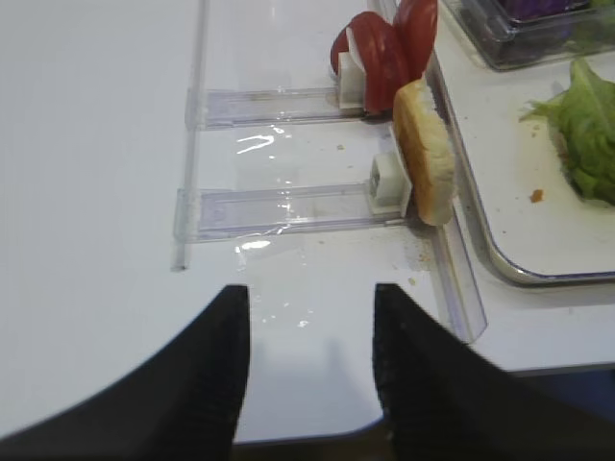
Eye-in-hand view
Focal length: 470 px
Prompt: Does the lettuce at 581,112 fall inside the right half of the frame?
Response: yes

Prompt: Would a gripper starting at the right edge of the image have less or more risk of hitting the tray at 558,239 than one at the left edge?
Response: more

